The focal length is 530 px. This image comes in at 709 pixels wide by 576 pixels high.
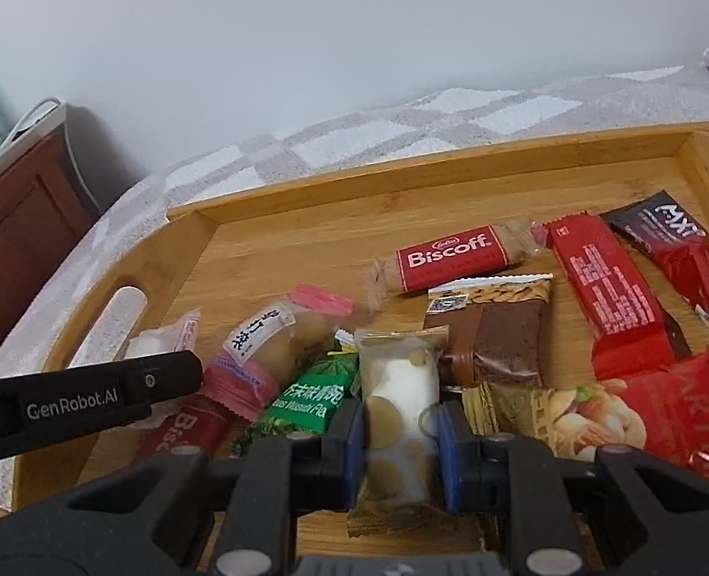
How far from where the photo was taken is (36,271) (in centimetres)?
53.2

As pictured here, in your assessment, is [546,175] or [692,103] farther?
[692,103]

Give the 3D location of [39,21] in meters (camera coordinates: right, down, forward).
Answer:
(-0.417, -0.339, 0.538)

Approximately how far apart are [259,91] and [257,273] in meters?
0.35

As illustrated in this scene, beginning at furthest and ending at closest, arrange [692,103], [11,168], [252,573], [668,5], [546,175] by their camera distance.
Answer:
[11,168]
[668,5]
[692,103]
[546,175]
[252,573]

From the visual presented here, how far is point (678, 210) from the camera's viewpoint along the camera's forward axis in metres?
0.21

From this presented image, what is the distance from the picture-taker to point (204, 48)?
54.3 cm

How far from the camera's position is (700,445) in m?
0.11

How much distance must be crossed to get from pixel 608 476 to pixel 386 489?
6.8cm

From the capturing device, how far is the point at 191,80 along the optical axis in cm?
57.3

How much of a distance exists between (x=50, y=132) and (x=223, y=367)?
533 mm

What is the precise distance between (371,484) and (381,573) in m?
0.08

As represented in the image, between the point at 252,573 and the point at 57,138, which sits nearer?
the point at 252,573

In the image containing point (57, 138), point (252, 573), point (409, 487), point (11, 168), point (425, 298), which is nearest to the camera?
point (252, 573)

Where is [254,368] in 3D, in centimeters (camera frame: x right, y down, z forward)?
(-4.0, 3.2, 20.9)

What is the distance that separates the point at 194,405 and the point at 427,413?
119mm

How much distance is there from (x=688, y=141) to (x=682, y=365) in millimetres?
181

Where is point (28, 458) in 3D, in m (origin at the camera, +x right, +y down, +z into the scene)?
(-0.160, 0.082, 0.213)

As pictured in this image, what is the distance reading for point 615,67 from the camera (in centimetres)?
46.6

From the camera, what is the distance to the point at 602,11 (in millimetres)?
432

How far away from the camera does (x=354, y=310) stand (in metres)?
0.23

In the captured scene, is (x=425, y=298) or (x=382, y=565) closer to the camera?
(x=382, y=565)

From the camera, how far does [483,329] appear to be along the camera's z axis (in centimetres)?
19.4
